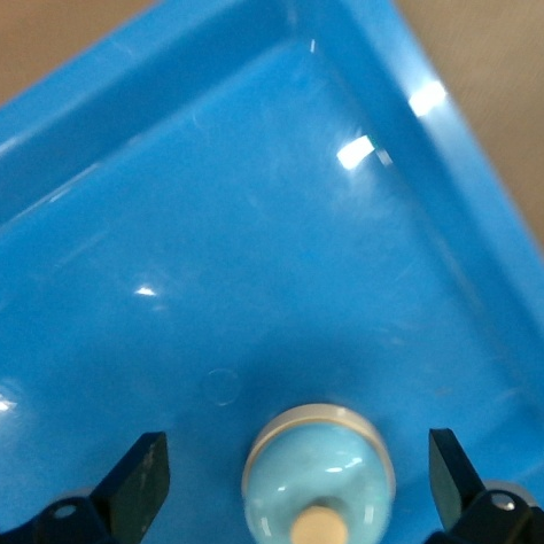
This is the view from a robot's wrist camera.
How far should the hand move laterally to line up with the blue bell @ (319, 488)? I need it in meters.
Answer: right: 0.008 meters
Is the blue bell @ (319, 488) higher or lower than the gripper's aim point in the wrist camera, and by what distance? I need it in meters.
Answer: down: 0.021 meters
